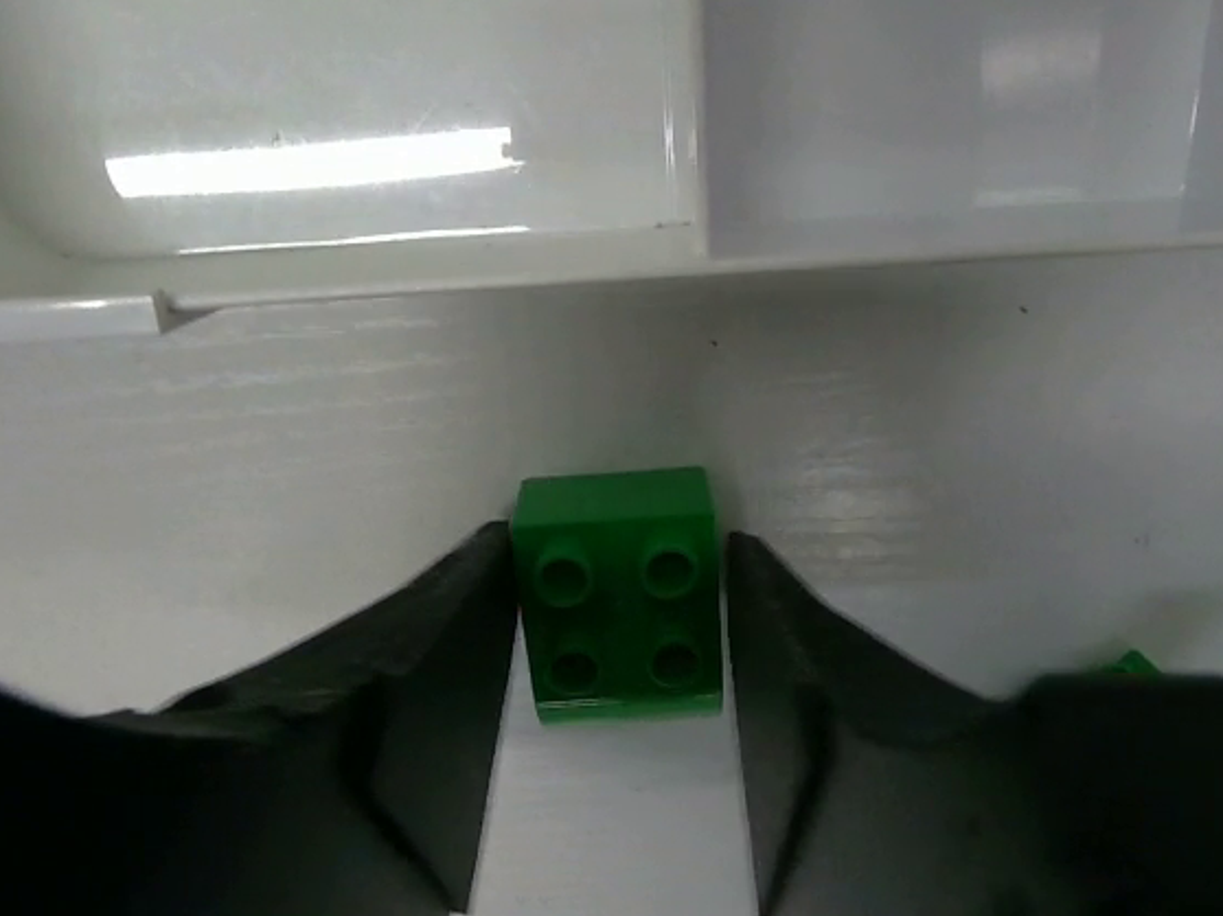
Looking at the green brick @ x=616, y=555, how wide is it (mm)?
31mm.
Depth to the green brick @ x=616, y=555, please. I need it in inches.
5.3in.
